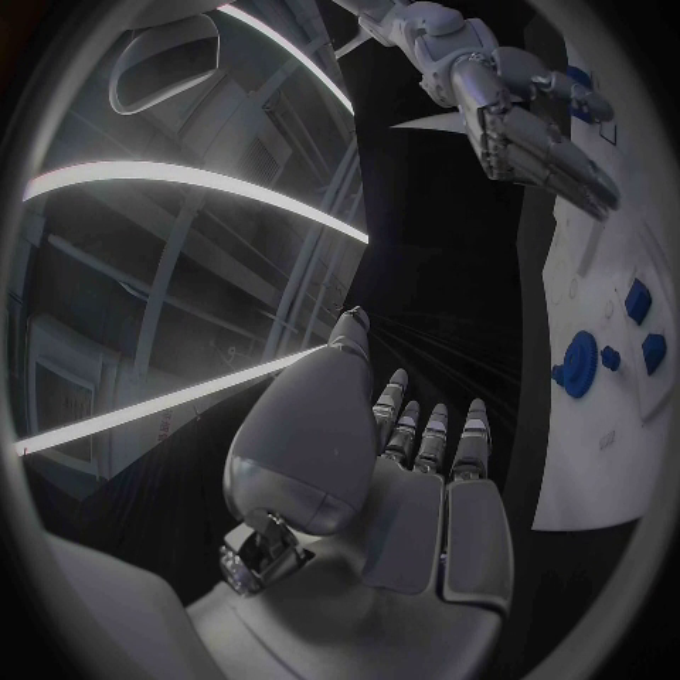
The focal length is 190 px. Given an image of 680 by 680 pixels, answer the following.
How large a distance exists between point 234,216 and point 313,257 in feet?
3.77

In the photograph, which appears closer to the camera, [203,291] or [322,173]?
[203,291]

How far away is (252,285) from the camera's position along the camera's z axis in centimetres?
220.2

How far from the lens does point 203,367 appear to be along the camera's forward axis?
204.7cm

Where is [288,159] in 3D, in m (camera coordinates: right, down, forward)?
(-0.755, -2.055, 2.174)

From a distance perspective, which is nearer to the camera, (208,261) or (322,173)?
(208,261)

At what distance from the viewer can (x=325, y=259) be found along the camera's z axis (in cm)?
269.0

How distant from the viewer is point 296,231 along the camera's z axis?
2.54 m

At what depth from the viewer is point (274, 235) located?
7.621ft

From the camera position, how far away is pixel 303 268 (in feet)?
8.48

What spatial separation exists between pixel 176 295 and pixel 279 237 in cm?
143.4

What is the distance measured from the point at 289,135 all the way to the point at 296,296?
191.7 cm

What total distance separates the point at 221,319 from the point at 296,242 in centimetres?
133.8

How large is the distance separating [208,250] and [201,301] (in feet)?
1.53

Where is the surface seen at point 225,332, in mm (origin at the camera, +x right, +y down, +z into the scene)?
(-1460, -96, 2152)

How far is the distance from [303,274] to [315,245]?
37.6cm

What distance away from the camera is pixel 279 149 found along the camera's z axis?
80.32 inches

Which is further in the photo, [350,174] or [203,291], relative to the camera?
[350,174]

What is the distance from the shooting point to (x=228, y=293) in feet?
6.69

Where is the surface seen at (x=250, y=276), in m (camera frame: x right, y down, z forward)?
(-1.132, -0.639, 2.150)

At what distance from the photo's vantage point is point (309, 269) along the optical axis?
2.58 meters
